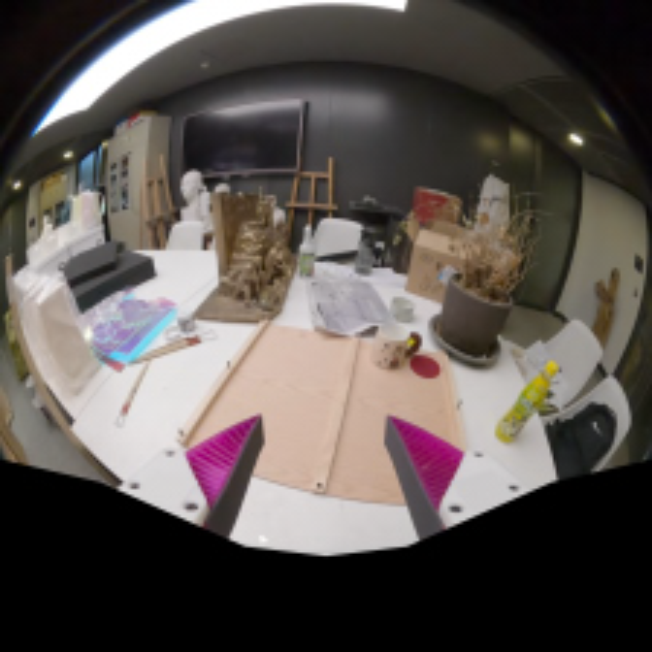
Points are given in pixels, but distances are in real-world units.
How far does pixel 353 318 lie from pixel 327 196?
2088mm

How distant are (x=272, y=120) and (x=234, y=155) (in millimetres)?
561

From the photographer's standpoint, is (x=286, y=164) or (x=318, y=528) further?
(x=286, y=164)

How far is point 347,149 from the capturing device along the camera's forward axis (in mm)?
2139

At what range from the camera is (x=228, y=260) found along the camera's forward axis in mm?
826

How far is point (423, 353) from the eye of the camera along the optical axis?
27.96 inches

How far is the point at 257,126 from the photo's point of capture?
77.27 inches

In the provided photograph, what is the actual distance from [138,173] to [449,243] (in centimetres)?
304.4

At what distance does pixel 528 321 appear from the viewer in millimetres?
2600

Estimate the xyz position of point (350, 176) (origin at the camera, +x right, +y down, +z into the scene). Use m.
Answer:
(0.249, -1.530, 2.290)

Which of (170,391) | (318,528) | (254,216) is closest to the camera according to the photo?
(318,528)

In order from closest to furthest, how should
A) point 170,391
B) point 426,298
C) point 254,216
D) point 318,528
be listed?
point 318,528 → point 170,391 → point 254,216 → point 426,298

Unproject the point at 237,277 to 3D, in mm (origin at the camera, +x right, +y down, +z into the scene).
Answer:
(-301, -159, 814)

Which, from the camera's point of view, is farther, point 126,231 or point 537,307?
point 537,307

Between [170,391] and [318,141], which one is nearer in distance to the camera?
[170,391]

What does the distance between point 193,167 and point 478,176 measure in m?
3.221

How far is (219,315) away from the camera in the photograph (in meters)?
0.756

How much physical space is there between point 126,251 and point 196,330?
98.7 centimetres

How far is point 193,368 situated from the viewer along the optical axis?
59.2 centimetres

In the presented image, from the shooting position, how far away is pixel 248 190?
246.6cm

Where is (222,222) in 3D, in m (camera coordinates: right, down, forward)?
(-0.339, -0.335, 0.737)

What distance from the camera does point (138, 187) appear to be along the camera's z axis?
1.888 meters

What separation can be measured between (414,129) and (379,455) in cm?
281.1
